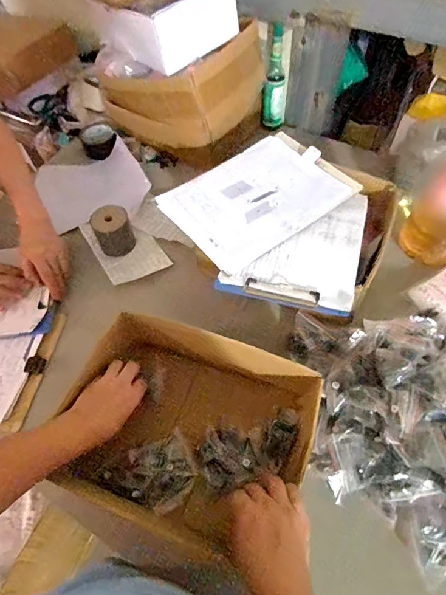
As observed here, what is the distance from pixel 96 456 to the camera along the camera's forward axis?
0.54m

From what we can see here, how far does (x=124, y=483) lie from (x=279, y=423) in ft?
0.78

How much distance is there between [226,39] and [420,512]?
93.5cm

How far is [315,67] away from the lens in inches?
36.98

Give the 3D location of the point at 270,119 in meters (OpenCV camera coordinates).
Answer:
(0.127, -0.474, 1.037)

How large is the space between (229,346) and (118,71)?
715 mm

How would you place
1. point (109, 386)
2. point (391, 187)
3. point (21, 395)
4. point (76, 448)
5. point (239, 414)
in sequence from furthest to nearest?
point (391, 187) → point (21, 395) → point (239, 414) → point (109, 386) → point (76, 448)

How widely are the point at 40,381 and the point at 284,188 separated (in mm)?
572

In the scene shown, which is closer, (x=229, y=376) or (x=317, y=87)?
(x=229, y=376)

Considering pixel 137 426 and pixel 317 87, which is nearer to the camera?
pixel 137 426

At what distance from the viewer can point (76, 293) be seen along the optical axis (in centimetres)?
76.3

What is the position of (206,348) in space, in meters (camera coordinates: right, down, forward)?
(-0.026, 0.082, 0.618)

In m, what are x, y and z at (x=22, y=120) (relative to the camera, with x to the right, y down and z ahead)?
(-0.618, -0.545, 1.201)

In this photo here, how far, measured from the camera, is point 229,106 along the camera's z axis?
915 millimetres

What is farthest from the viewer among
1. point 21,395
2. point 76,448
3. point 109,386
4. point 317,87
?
point 317,87

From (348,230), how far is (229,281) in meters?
0.25

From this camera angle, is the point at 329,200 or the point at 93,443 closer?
the point at 93,443

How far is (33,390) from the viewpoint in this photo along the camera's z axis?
0.67 m

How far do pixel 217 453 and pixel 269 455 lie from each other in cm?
7.7

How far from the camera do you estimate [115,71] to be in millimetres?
906

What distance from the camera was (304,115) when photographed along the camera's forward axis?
1039mm

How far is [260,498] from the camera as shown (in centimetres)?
42.1

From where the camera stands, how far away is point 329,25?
866 millimetres
